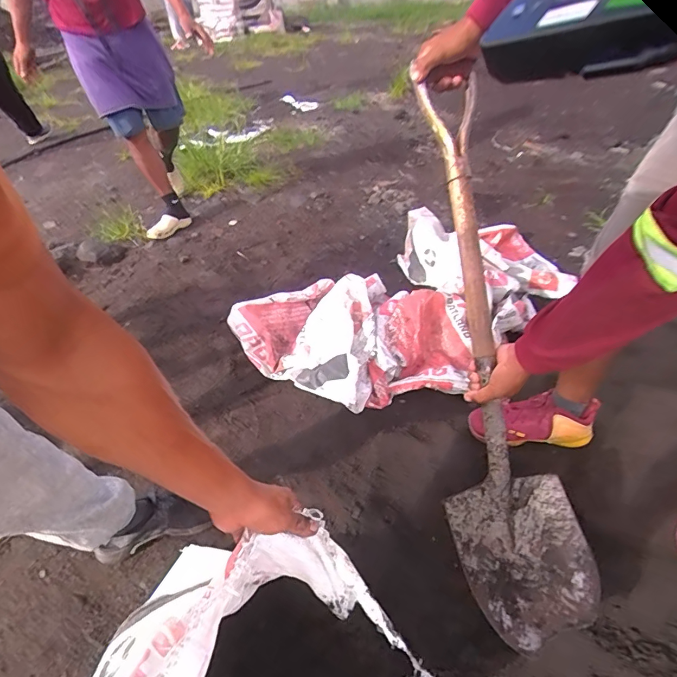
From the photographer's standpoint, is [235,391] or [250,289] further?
[250,289]

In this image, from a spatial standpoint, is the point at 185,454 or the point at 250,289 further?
the point at 250,289

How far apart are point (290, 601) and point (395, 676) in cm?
16.4

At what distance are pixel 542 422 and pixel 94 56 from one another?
2245 millimetres

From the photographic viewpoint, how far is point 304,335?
1.225 m

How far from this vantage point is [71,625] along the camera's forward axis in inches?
30.68

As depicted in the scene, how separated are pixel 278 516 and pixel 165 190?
2.117 m

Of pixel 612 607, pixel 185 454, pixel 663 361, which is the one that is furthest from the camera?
pixel 663 361

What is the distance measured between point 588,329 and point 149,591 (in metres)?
0.872

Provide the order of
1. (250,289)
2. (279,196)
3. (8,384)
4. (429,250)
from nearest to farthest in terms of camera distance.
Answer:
(8,384), (429,250), (250,289), (279,196)

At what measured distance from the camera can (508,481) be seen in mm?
763

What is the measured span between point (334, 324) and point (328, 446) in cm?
32.2

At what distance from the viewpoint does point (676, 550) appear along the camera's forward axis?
80.8 cm

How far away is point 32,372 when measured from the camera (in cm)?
27.6

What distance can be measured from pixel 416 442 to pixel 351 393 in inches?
7.37

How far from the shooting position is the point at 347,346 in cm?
112.9

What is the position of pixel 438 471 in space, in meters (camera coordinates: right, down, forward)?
(0.216, 0.289, 0.943)

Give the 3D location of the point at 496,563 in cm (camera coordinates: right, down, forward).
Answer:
(26.8, 38.3, 73.8)

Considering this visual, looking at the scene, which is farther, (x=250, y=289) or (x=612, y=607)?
(x=250, y=289)

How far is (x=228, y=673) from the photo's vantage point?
55.7 centimetres

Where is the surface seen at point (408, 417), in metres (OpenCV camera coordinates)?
(0.175, 0.198, 1.084)

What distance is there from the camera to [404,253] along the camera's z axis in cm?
168.3

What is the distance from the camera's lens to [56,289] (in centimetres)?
26.7
